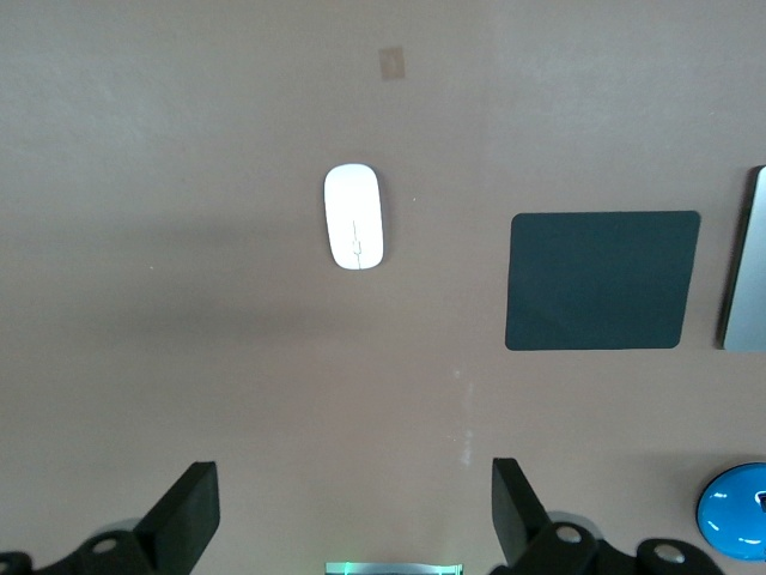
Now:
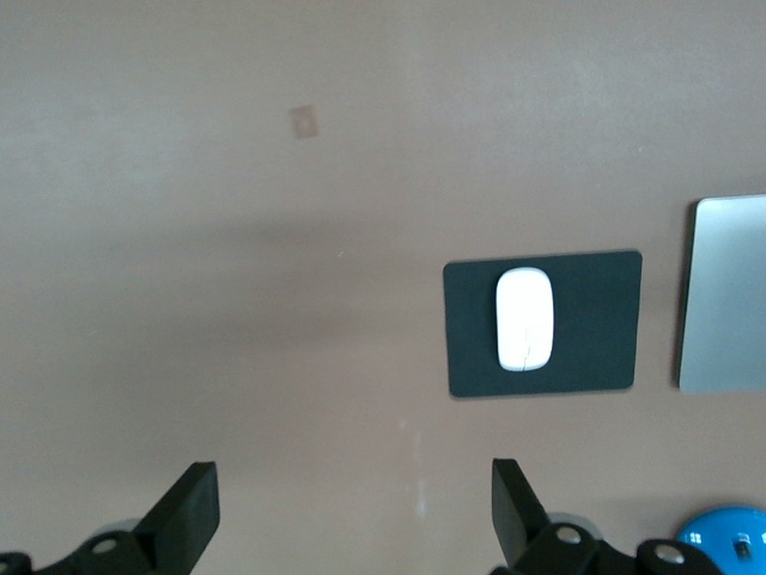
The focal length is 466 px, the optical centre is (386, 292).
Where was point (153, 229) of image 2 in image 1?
[227, 163]
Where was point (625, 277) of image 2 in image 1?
[682, 237]
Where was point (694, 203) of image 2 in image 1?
[757, 169]
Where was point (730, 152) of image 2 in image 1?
out of view
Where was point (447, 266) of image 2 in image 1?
[516, 217]
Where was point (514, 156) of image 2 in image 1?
[591, 112]
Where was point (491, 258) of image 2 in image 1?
[559, 211]
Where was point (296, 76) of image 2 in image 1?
[388, 16]
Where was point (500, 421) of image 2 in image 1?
[551, 373]
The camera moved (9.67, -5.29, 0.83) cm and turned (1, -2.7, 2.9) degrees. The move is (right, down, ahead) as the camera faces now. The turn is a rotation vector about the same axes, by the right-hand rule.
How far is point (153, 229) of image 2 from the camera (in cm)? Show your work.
In image 1: (227, 163)
Lens distortion: small
With the camera's turn undone = (227, 163) rotated by (-1, 2.7, -2.9) degrees = (246, 181)
Shift in x = 246 - 153 = 93 px
Pixels from centre = 246 - 386 = -140 px
Depth = (focal length · move right - pixels from centre · move ahead) / shift = (466 · 9.67 - (-140) · 0.83) / 93 = (4506.22 - (-116.2)) / 93 = 4622.42 / 93 = 49.7 cm
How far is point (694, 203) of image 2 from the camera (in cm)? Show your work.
In image 1: (757, 169)
Lens distortion: small
With the camera's turn undone = (757, 169) rotated by (-1, 2.7, -2.9) degrees = (785, 153)
Shift in x = 785 - 694 = 91 px
Pixels from centre = 785 - 386 = 399 px
Depth = (focal length · move right - pixels from centre · move ahead) / shift = (466 · 9.67 - 399 · 0.83) / 91 = (4506.22 - 331.17) / 91 = 4175.05 / 91 = 45.9 cm
